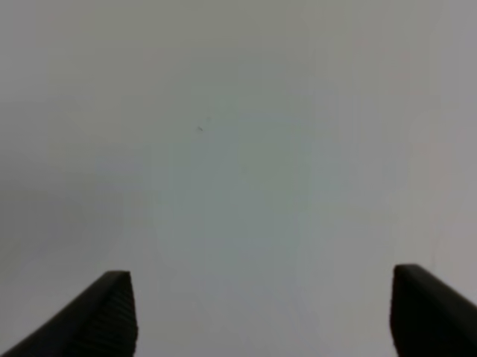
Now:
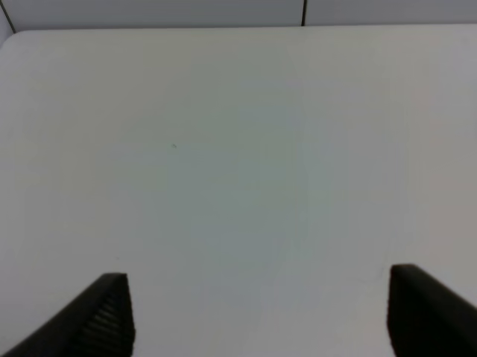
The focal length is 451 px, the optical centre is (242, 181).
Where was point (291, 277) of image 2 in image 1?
[335, 307]
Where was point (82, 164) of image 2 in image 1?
[85, 174]
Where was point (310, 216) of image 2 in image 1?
[353, 225]
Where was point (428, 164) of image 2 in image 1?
out of view
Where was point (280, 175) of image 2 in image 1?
[315, 170]
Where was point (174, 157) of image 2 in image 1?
[188, 153]
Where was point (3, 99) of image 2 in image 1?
out of view
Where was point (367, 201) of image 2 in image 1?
[421, 200]
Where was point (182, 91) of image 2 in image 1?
[184, 47]
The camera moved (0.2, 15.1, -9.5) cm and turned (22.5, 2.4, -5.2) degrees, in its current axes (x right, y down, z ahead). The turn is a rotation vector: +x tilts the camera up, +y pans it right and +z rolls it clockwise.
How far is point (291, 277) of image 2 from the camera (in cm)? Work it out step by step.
In image 1: (335, 307)
Lens distortion: small
Corrected for the turn = (335, 307) rotated by (-22.5, -2.4, 5.2) degrees = (310, 542)
Parallax in y = 542 - 277 = 265 px
Pixels from centre = 542 - 181 = 361 px
Depth = (focal length × move down - pixels from centre × move ahead) / parallax = (451 × 15.1 - 361 × (-9.5)) / 265 = (6810.1 - (-3429.5)) / 265 = 10239.6 / 265 = 38.6 cm
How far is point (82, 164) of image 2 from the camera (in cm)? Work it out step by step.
In image 1: (85, 174)
Lens distortion: small
Corrected for the turn = (85, 174) rotated by (-22.5, -2.4, 5.2) degrees = (44, 344)
Parallax in y = 344 - 164 = 180 px
Pixels from centre = 344 - 181 = 163 px
Depth = (focal length × move down - pixels from centre × move ahead) / parallax = (451 × 15.1 - 163 × (-9.5)) / 180 = (6810.1 - (-1548.5)) / 180 = 8358.6 / 180 = 46.4 cm
